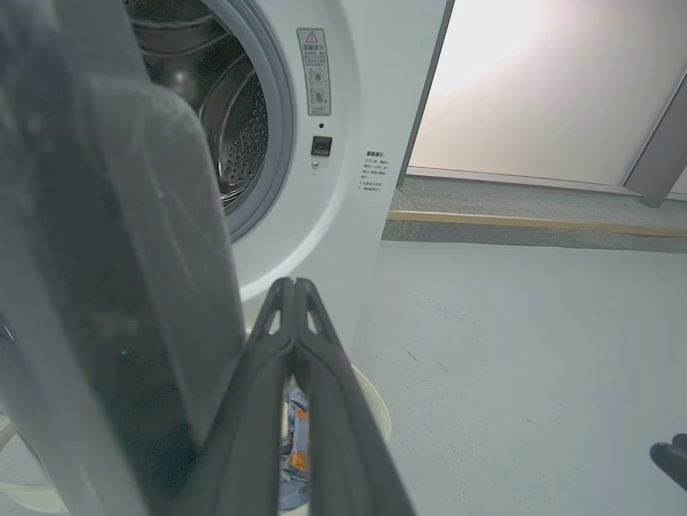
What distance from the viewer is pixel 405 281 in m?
1.091

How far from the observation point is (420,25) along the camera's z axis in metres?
0.336

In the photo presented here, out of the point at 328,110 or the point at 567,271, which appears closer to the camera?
the point at 328,110

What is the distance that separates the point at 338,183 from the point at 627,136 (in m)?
1.735

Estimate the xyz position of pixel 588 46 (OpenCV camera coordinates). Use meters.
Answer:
(0.912, -0.786, 1.349)

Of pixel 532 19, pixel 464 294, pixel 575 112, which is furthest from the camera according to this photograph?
pixel 575 112

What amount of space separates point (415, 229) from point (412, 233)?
0.019 meters

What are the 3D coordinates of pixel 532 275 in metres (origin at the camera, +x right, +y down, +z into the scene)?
(0.618, 0.057, 1.233)

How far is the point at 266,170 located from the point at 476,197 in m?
1.191

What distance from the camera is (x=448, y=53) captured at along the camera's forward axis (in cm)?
130.1

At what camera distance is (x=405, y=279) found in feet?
3.579

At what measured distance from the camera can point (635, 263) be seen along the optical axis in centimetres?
143.2

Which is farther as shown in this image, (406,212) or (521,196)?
(521,196)

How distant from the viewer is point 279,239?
45.7 cm

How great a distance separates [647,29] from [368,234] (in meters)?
1.625

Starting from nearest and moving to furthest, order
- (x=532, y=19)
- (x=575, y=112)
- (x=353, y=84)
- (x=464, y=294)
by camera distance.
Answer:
(x=353, y=84), (x=464, y=294), (x=532, y=19), (x=575, y=112)

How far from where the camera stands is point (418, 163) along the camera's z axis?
154.5 cm

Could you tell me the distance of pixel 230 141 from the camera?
2.321 ft

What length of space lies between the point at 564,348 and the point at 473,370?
0.294 meters

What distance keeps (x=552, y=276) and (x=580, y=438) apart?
2.064 feet

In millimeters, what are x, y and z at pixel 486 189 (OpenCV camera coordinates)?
(584, -281, 1510)

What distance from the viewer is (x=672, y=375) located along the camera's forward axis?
0.938 metres

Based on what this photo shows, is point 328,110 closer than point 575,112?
Yes
